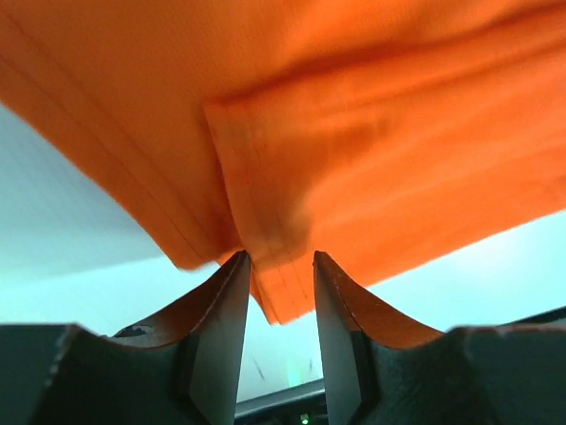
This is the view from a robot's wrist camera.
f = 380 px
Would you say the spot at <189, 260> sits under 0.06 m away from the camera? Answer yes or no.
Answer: No
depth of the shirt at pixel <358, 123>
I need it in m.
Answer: The shirt at pixel <358, 123> sits about 0.113 m away.
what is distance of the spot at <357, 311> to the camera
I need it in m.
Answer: About 0.086 m.
